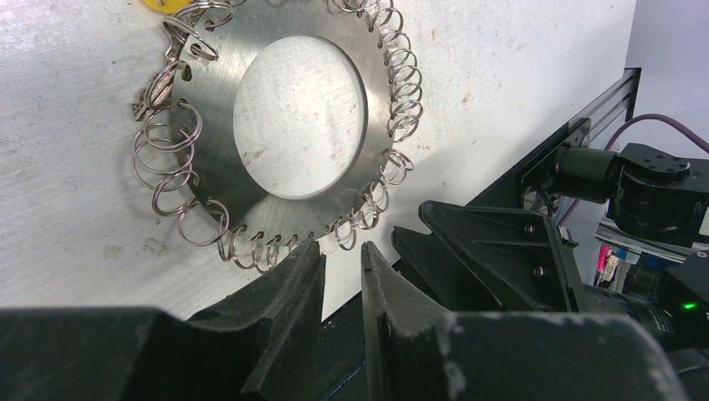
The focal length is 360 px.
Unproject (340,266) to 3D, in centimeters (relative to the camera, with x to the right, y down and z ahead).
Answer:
(-0.8, 4.2, 24.6)

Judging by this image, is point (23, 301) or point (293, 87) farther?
point (293, 87)

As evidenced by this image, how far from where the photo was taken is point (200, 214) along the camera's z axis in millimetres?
172

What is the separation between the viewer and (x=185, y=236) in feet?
0.555

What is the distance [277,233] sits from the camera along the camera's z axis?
204mm

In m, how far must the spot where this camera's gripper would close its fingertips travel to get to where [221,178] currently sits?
0.069

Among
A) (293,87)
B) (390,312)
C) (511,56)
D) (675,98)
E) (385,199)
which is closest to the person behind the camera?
(390,312)

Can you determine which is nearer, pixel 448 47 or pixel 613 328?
pixel 613 328

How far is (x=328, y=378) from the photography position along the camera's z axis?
0.269m

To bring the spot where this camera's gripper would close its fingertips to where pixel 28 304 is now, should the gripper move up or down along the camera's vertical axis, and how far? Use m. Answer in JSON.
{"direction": "down", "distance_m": 0.021}

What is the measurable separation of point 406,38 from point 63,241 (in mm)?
211

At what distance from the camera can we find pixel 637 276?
47.38 inches

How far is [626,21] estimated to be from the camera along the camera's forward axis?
501 millimetres

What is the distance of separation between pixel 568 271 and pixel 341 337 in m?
0.158

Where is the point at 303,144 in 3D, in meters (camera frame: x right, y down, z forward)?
(-0.027, -0.033, 0.200)

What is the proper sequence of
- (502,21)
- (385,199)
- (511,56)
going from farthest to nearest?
(511,56) > (502,21) > (385,199)

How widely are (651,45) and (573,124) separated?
0.247 metres

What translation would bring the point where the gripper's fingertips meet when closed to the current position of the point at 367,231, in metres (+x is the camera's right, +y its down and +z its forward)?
(0.016, 0.002, 0.106)

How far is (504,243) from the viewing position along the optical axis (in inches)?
8.93

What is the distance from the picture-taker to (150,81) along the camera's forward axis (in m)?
0.143

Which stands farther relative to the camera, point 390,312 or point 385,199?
point 385,199

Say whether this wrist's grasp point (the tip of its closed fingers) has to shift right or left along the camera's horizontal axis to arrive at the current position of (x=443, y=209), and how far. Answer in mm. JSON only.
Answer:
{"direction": "right", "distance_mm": 63}

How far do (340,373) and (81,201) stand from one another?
0.213 metres

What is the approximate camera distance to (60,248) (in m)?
0.138

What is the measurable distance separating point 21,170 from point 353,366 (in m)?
0.242

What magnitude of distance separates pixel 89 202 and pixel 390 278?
0.123 metres

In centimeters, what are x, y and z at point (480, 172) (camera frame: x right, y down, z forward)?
(12.0, -3.1, 33.9)
